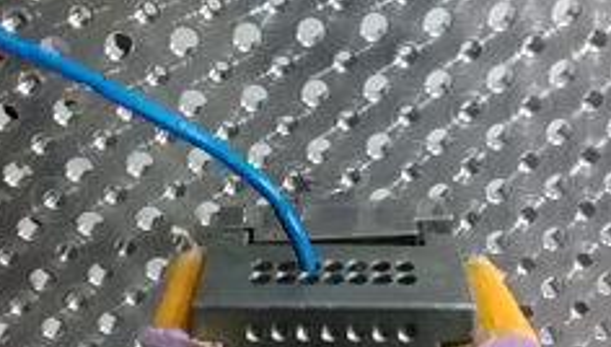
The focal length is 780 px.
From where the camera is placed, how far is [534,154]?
26.0 cm

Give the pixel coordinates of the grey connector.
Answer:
[330,280]

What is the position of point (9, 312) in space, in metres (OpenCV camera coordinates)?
(-0.105, 0.049, 0.281)

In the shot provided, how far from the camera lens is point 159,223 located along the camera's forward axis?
0.883 ft

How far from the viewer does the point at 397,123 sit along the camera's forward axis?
255 millimetres

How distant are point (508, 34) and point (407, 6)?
0.110 ft

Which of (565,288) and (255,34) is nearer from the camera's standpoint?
(255,34)

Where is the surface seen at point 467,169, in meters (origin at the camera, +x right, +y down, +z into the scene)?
(0.055, -0.001, 0.263)

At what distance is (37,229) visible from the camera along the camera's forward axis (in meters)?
0.271

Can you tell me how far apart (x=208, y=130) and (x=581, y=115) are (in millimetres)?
123

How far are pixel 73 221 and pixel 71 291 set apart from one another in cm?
2.8

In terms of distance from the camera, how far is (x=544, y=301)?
0.282m

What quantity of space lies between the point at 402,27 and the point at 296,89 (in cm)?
3.9

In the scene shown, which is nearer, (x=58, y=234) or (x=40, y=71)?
(x=40, y=71)

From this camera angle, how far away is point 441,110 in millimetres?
253

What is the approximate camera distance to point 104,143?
258mm

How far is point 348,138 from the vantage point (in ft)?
0.843
